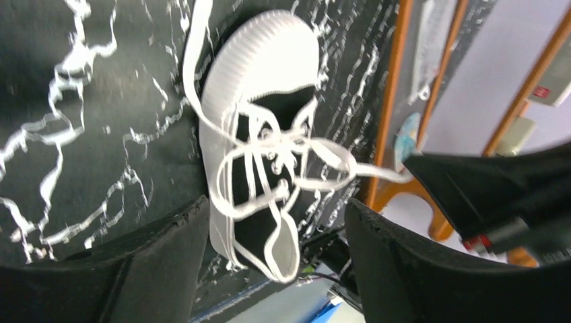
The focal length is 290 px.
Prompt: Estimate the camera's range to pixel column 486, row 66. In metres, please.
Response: 0.631 metres

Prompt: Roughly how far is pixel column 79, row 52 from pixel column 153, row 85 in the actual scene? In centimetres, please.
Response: 4.4 centimetres

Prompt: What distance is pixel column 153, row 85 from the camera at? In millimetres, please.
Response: 186 millimetres

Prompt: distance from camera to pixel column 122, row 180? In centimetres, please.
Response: 20.5 centimetres

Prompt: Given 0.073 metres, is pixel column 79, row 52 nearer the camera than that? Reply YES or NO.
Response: NO

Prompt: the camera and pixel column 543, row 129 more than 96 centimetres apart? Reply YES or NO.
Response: NO

